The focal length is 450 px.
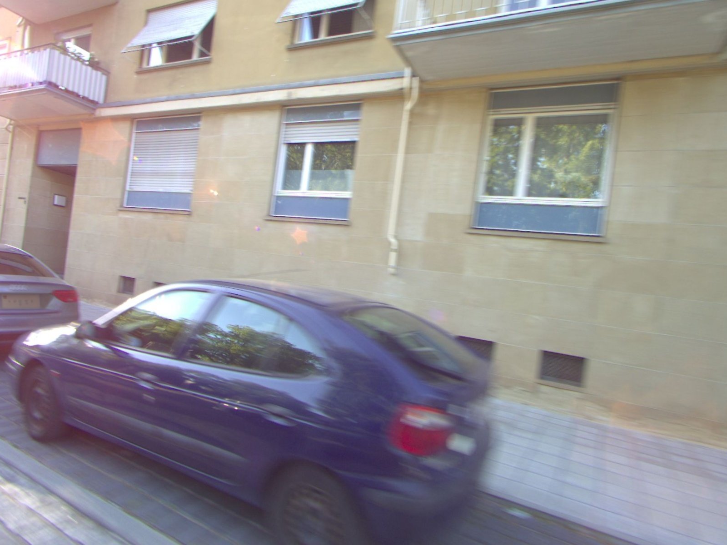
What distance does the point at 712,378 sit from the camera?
5.54 metres

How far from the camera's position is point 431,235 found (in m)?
7.20

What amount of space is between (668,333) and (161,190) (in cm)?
1001

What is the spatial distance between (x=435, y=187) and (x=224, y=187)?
4.49 meters

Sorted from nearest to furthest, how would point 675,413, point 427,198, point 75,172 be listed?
point 675,413
point 427,198
point 75,172

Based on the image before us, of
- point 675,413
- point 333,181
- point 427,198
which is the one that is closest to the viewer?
point 675,413

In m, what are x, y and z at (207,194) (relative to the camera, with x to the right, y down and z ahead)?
(-3.30, -1.60, 9.42)

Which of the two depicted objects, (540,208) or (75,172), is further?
(75,172)

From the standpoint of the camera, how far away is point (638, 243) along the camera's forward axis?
5.97 metres

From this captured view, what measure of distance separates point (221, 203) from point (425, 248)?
14.8ft

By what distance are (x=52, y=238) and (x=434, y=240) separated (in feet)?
39.6

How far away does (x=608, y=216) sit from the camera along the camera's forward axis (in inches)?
242

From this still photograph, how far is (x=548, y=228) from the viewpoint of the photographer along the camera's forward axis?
658 cm

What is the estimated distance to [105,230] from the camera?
35.6 ft

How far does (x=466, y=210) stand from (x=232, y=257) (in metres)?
4.73

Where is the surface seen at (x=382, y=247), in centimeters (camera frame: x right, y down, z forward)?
(32, -40, 755)

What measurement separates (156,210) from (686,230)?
9.93 meters

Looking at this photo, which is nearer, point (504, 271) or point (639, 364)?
point (639, 364)

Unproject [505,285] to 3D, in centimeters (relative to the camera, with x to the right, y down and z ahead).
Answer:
(208, 18, 665)

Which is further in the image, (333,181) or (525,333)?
(333,181)

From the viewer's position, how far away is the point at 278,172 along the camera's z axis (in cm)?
878

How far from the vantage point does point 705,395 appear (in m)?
5.54

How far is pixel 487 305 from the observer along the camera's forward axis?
22.2 ft
